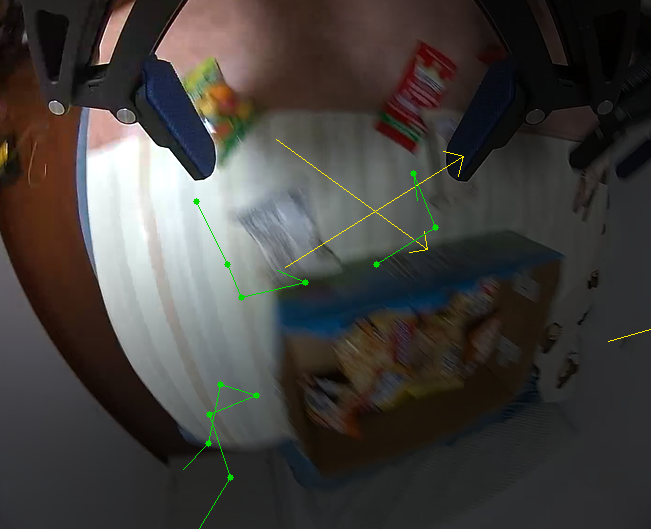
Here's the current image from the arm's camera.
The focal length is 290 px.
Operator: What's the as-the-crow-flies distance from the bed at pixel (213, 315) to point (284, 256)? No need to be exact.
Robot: ~0.10 m
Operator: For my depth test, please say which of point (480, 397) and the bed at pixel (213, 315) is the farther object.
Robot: point (480, 397)
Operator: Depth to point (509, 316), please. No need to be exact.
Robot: ~0.36 m
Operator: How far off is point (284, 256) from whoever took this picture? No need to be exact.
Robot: ~0.30 m
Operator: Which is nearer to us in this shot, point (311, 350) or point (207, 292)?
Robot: point (207, 292)
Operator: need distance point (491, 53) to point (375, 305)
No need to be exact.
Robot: ~0.37 m
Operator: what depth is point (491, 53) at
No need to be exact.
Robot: ~0.26 m
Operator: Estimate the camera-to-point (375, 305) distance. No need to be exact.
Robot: ~0.23 m
